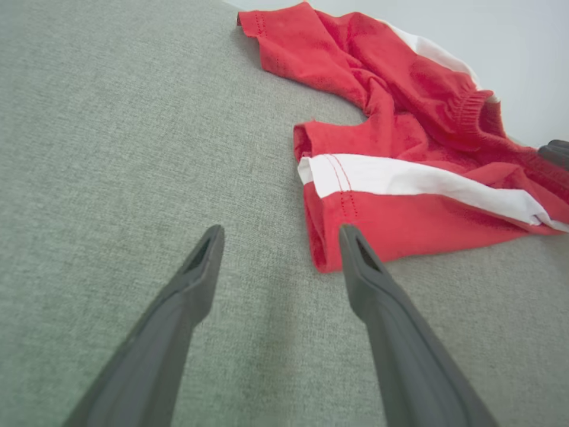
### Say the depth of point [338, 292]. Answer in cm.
13.8 cm.

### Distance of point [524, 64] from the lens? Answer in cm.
55.6 cm.

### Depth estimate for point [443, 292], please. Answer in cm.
16.3 cm.

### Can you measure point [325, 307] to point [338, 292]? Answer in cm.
1.1 cm.

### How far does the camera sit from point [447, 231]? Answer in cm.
17.6 cm.

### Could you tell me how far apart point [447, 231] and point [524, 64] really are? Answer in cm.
61.9 cm.

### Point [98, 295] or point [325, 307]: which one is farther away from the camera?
Point [325, 307].

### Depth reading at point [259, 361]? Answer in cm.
11.2 cm.

